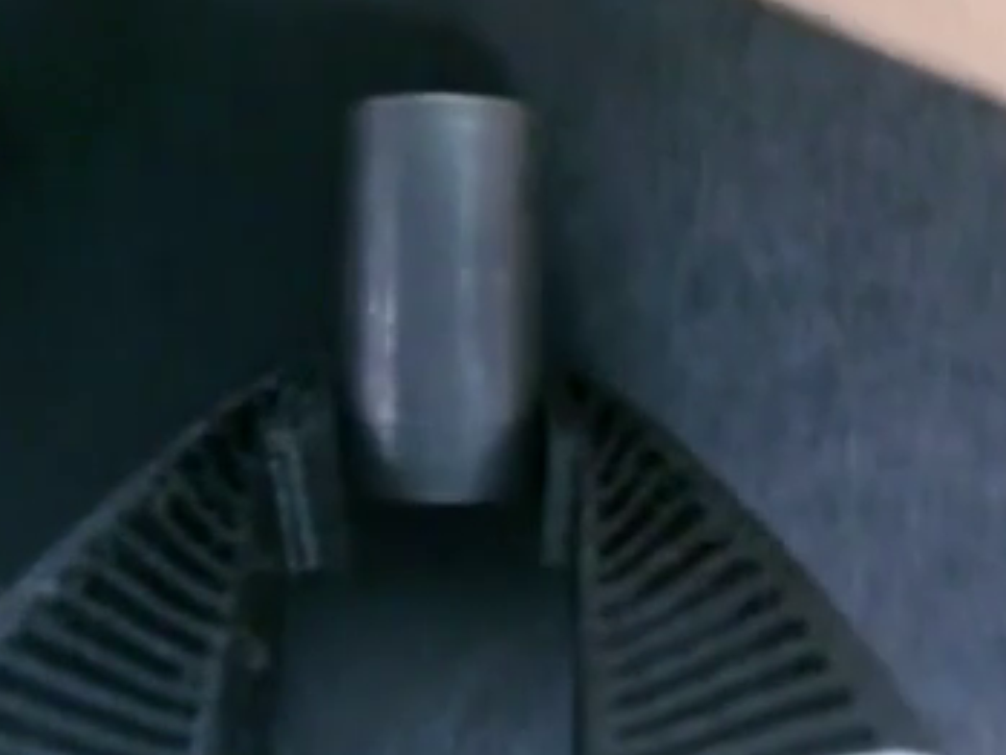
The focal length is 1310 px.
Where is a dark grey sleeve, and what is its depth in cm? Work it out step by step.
Pixel: (439, 286)
Edges: (441, 93), (441, 505)
Size in the image = 505 - 93 = 412 px
True size ≈ 3.8 cm
Distance = focal length · true size / size in the image = 1310 · 3.8 / 412 = 12.1 cm
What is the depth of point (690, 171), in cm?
14.1
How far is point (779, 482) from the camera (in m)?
0.138
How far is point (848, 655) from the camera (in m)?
0.091
